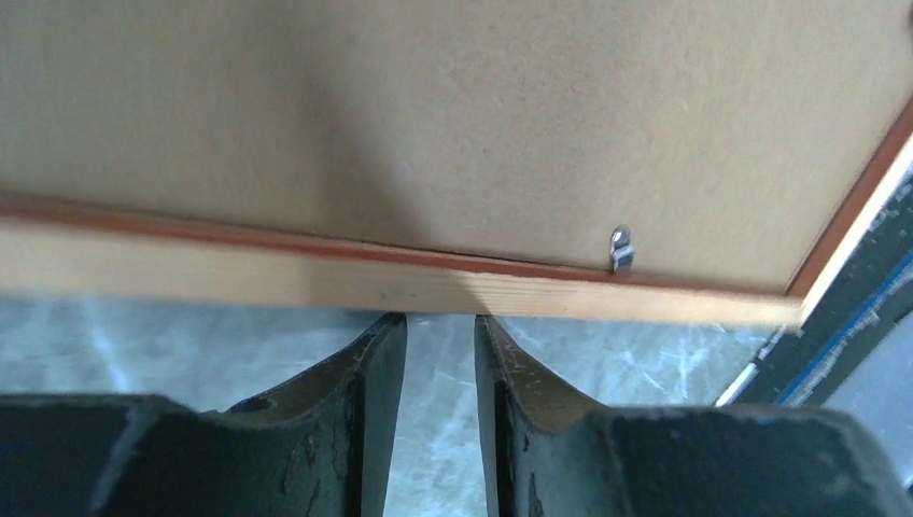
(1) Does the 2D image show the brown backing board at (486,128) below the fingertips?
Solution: no
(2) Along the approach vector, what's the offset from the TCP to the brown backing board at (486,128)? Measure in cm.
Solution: 3.3
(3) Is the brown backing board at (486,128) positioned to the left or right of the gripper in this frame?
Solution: right
